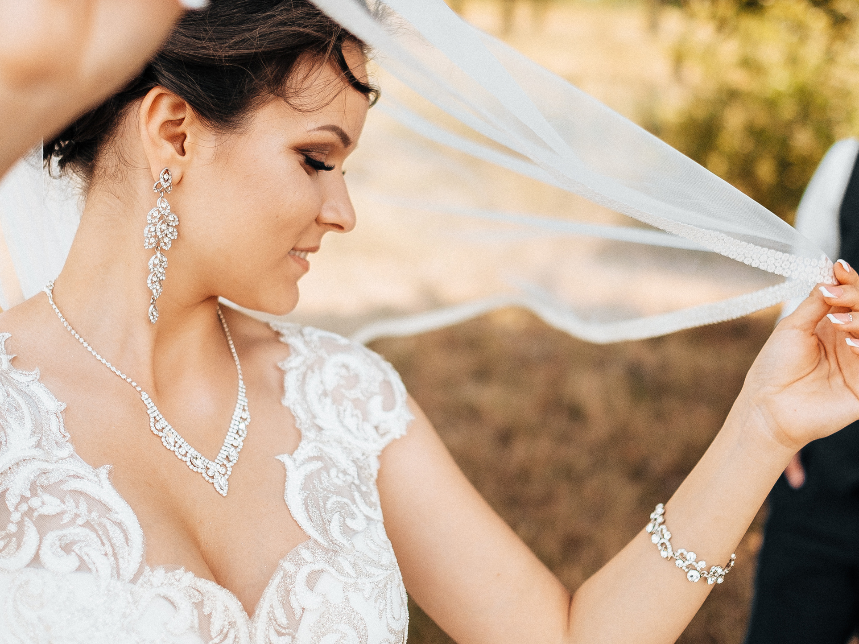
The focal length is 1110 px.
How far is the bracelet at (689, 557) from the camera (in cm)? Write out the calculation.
Opposite edges: (650, 516), (729, 571)
Physical size ≈ 6.7 cm
Size in the image = √((729 − 650)² + (571 − 516)²) = 96 px
Depth = focal length × physical size ÷ size in the image = 1110 × 6.7 ÷ 96 = 77.5 cm
